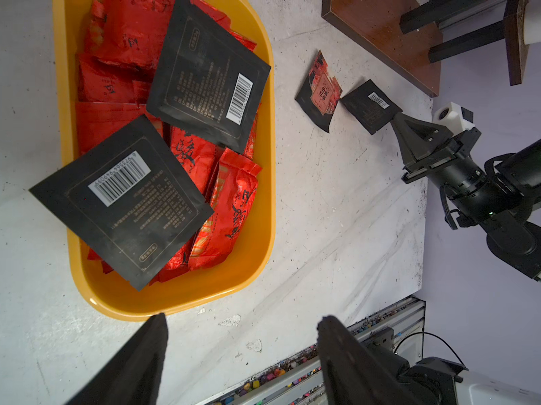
Which one's further back, pixel (249, 255) or the shallow yellow plastic box at pixel (172, 298)? Answer in JSON.
=> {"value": "pixel (249, 255)"}
Looking at this photo, is the flat black barcoded sachet at pixel (123, 199) or pixel (459, 124) farther from where the picture was taken? Answer in JSON.
=> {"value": "pixel (459, 124)"}
I'm wondering how far pixel (429, 113) is from the shallow yellow plastic box at pixel (172, 298). I need it in cm. Answer in JSON.
=> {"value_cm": 75.8}
What is the depth value of pixel (503, 162) in cm? Answer in JSON.
=> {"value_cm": 37.1}
what depth is pixel (362, 296) at
I need it in cm. Answer in JSON.
=> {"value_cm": 48.3}
